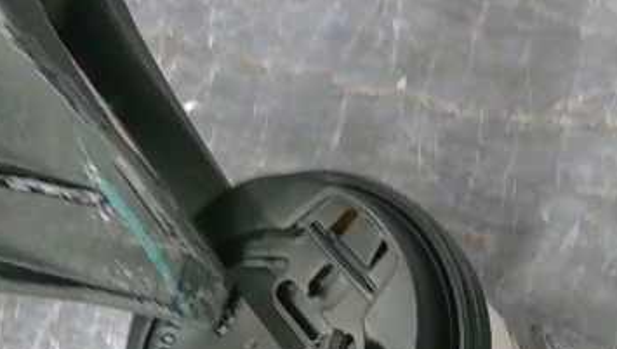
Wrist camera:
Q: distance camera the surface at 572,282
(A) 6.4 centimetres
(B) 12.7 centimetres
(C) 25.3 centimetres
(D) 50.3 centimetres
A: (C)
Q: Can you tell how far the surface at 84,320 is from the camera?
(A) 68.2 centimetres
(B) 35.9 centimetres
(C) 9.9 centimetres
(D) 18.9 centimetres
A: (B)
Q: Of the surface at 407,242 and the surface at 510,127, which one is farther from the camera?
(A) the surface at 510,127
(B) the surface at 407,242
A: (A)
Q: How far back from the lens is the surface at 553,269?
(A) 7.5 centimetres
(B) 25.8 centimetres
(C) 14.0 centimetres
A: (B)
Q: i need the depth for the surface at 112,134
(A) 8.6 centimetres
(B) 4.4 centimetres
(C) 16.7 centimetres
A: (C)
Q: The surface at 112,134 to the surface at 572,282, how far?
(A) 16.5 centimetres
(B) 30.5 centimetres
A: (A)
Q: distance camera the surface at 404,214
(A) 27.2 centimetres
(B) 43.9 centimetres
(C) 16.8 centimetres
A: (C)
